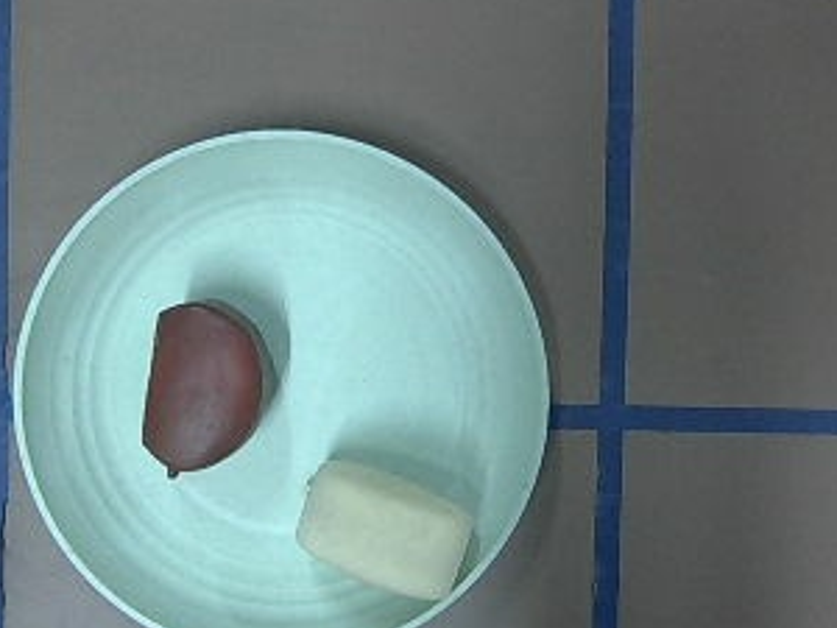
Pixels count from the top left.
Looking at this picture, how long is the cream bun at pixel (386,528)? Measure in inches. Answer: 2.4in
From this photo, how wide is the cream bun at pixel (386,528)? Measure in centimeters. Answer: 3.9cm
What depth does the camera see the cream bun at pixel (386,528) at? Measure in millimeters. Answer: 462mm
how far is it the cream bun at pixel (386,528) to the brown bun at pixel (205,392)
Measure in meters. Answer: 0.082m
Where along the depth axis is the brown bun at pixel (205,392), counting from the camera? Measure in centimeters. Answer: 46.8cm
